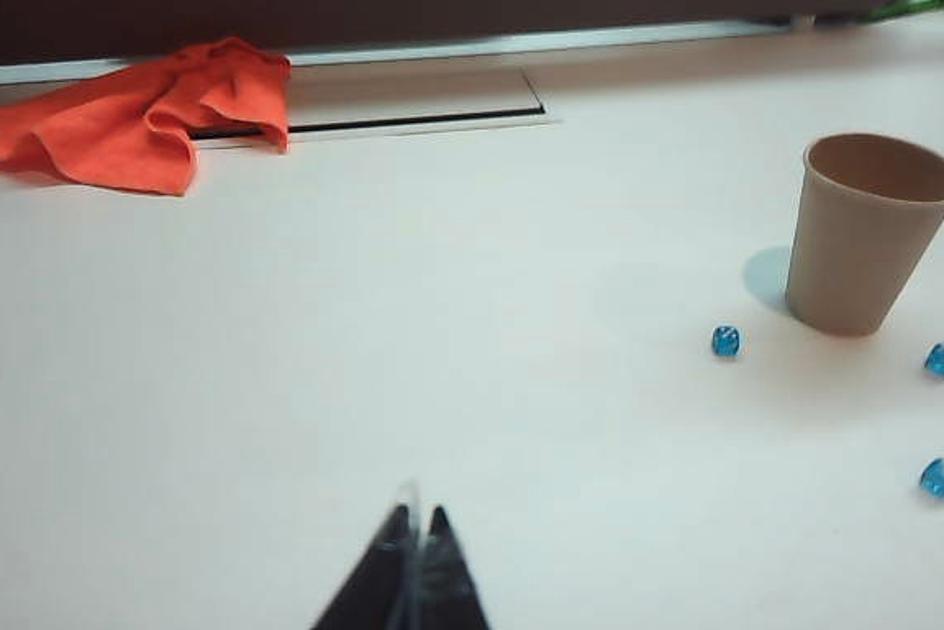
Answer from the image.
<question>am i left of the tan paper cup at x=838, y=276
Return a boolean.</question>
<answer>True</answer>
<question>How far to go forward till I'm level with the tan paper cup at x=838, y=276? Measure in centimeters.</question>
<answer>Around 27.0 cm.</answer>
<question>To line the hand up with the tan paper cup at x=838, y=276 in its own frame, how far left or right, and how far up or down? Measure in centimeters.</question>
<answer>18.9 cm right and 12.8 cm down.</answer>
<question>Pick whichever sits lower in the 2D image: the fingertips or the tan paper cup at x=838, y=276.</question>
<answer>The fingertips.</answer>
